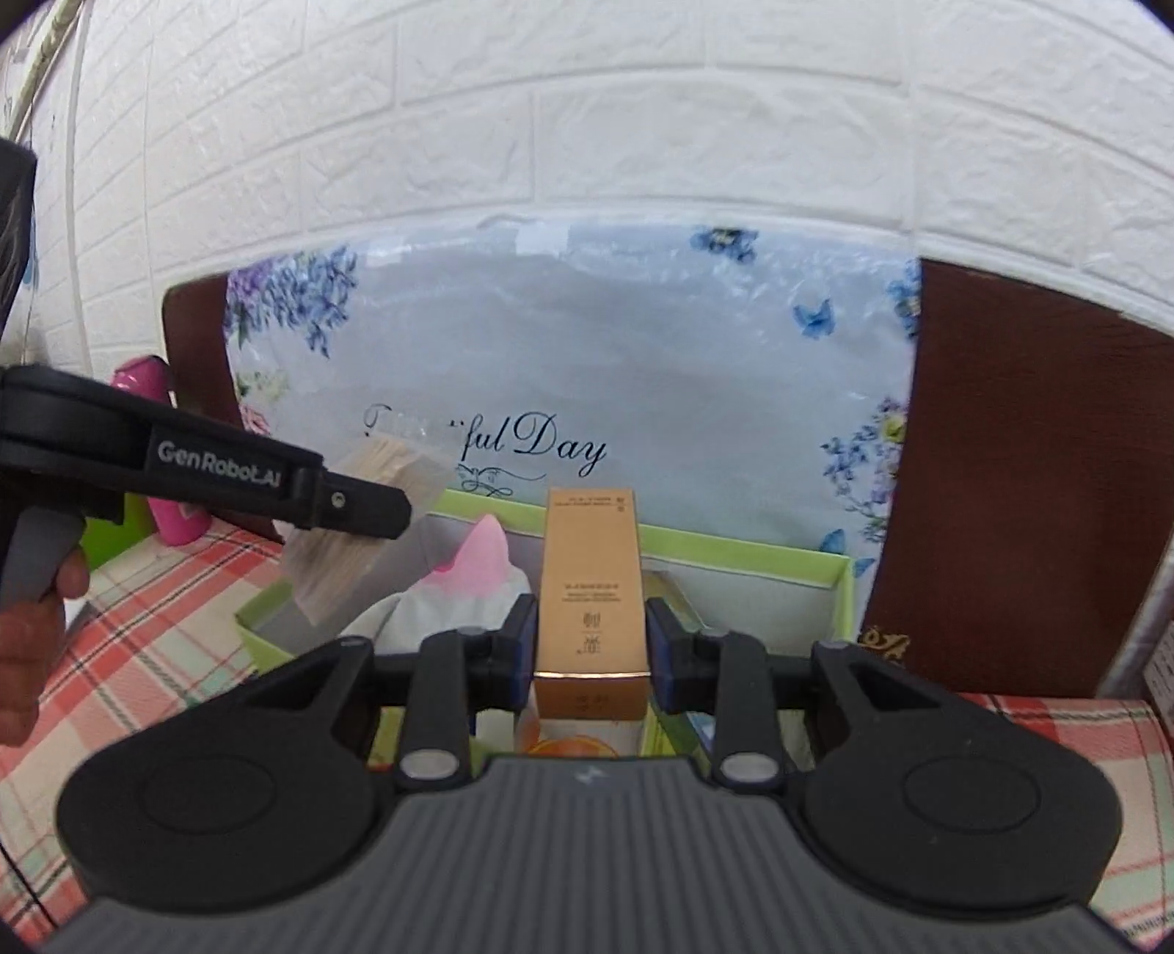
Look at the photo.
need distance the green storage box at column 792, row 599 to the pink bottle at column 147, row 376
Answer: That's roughly 57.2 centimeters.
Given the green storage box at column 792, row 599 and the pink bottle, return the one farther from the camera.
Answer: I think the pink bottle.
